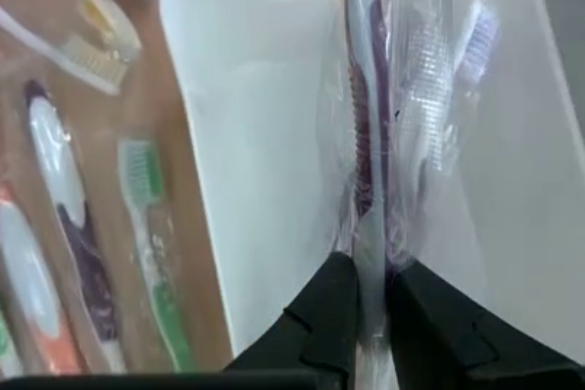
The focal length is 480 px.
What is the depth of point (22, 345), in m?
0.19
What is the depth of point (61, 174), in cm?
20.1
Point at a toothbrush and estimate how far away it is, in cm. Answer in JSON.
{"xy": [140, 168], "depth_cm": 20.7}
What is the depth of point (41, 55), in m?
0.21
